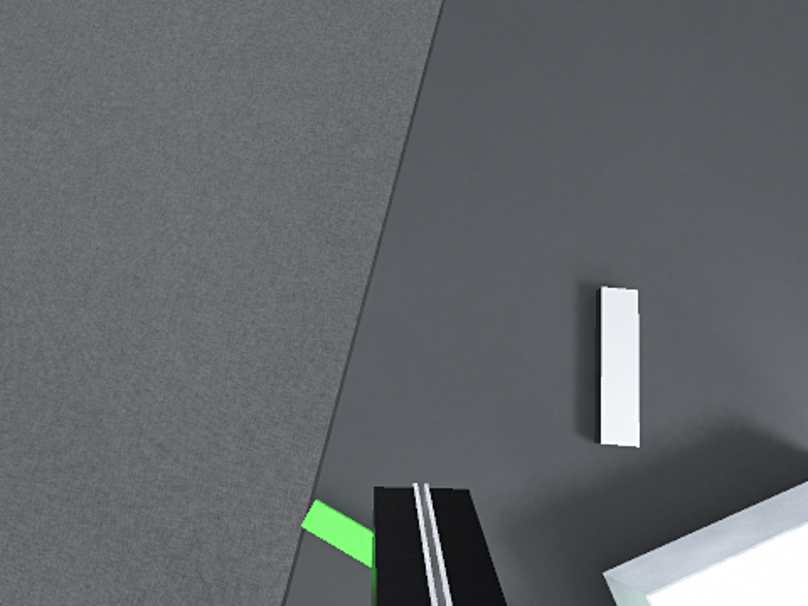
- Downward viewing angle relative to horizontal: 77°
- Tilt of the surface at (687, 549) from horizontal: 90°
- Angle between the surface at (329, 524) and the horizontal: 0°
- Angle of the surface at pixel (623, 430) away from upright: 90°
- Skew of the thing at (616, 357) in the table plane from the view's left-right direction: 86°
